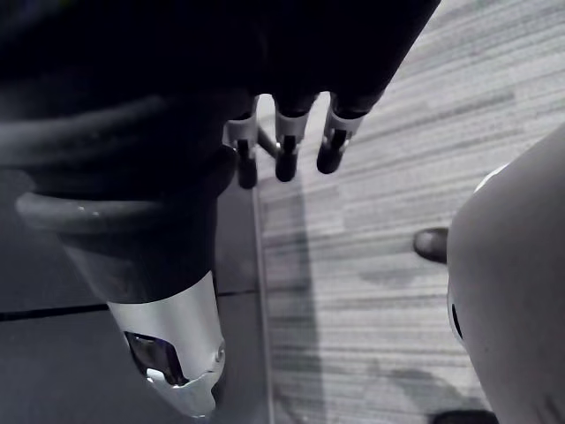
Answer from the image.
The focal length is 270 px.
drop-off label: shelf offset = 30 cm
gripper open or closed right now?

The hand looks open, with the thumb well apart from the other fingers.

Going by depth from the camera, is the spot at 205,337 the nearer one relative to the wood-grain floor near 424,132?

Yes

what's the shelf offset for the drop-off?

The shelf offset is 30 cm.

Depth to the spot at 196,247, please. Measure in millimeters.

65

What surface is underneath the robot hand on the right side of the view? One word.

Floor

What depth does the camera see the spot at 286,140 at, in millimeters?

141

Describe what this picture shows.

A wrist-camera view looking down past a dark robotic hand with silver-banded fingers, with a streaky light grey floor below and a smooth grey rounded shape at the right.

